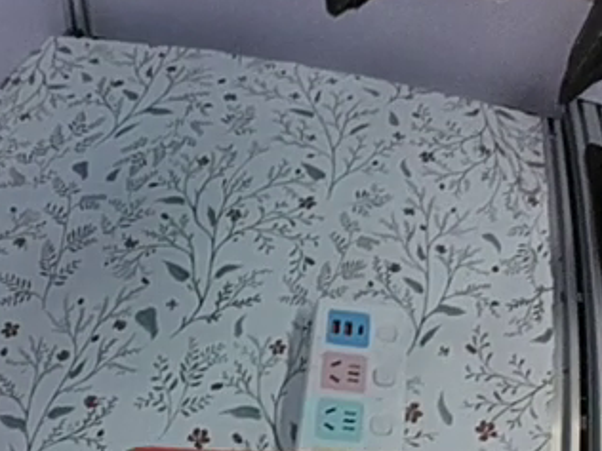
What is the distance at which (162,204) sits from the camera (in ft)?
2.121

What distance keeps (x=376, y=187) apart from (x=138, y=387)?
32.8 centimetres

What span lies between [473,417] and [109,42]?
69.9cm

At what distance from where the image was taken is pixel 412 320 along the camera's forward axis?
563 mm

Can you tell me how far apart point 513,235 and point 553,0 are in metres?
0.346

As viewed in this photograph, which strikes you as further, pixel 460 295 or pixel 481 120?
pixel 481 120

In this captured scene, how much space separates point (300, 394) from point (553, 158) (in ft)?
1.480

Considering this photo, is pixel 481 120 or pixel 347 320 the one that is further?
pixel 481 120

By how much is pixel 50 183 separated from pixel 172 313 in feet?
0.746

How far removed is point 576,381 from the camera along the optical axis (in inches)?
20.92

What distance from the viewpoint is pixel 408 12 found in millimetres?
840

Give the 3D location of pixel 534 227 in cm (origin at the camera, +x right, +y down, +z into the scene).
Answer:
(24.8, -0.2, 66.2)

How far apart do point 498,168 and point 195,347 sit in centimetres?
40.9

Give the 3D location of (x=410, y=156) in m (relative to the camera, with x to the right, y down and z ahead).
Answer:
(0.123, -0.078, 0.726)

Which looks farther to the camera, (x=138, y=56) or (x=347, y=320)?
(x=138, y=56)

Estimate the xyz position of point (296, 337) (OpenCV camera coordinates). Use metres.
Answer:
(-0.004, 0.095, 0.542)

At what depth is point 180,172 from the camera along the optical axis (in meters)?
0.683

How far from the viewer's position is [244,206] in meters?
0.651

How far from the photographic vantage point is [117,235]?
2.012 ft

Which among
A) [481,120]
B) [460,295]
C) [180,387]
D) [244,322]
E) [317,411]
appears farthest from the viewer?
[481,120]

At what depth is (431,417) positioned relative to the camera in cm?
49.5

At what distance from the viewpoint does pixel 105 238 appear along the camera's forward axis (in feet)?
1.993

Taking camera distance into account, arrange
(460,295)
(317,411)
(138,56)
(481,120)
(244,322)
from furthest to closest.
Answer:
(138,56) → (481,120) → (460,295) → (244,322) → (317,411)
